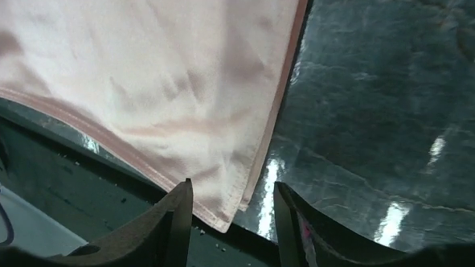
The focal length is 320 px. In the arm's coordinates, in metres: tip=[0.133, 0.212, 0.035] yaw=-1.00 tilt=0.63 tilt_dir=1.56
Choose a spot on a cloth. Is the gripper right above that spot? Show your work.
Cloth: pixel (159, 51)
Where the gripper would land: (256, 163)
Error right in the picture ≈ -0.056 m
Error up in the picture ≈ 0.053 m
Picture right, in the arm's axes = (cos(yaw), sin(yaw)) = (cos(-1.00), sin(-1.00)) = (0.540, -0.841)
Picture up, in the arm's axes = (-sin(yaw), cos(yaw)) = (0.841, 0.540)
Move = error right × picture right + error up × picture up = -0.056 × (0.540, -0.841) + 0.053 × (0.841, 0.540) = (0.014, 0.076) m
Goal = tip + move = (0.133, 0.212) + (0.014, 0.076) = (0.147, 0.288) m
Distance to move = √(0.014² + 0.076²) = 0.077 m
Lined up (within 0.02 m)? 0.077 ≥ 0.02, so no
